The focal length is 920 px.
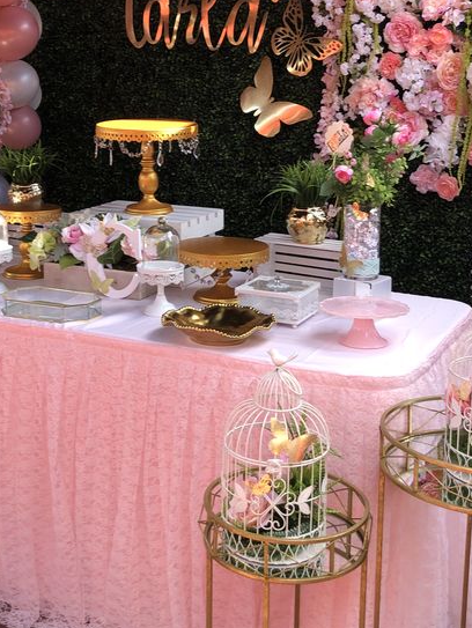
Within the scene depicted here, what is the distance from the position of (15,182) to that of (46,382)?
1.56 m

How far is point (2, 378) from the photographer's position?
2530 millimetres

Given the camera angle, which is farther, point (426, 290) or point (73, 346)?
point (426, 290)

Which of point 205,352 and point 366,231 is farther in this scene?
point 366,231

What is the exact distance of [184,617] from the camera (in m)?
2.36

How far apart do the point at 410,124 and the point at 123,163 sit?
1.42 meters

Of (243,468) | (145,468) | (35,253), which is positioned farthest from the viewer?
(35,253)

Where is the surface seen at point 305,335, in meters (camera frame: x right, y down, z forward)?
(0.18, 0.06, 2.45)

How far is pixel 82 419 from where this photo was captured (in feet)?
8.02

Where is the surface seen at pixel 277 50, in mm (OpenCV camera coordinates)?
(177, -1130, 3873)

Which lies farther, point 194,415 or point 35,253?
point 35,253

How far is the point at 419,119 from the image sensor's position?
367 cm

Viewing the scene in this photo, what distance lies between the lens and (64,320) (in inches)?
98.5

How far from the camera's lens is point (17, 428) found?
253 cm

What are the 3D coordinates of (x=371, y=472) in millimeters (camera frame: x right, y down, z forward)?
(307, 357, 2146)

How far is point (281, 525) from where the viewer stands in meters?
1.89

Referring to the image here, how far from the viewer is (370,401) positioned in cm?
213

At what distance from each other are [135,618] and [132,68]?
2634 mm

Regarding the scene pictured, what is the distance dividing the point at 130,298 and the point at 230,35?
5.47 feet

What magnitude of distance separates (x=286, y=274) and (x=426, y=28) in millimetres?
1331

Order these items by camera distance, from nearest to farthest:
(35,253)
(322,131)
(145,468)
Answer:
1. (145,468)
2. (35,253)
3. (322,131)

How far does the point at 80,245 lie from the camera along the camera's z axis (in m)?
2.74

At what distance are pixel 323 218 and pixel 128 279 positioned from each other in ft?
2.30
